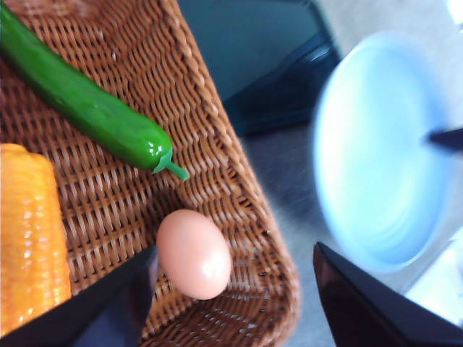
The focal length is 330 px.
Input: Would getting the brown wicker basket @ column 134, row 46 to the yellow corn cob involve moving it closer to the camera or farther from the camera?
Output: closer
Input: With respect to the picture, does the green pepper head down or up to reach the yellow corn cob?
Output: down
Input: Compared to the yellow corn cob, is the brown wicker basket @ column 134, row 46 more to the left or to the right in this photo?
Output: right
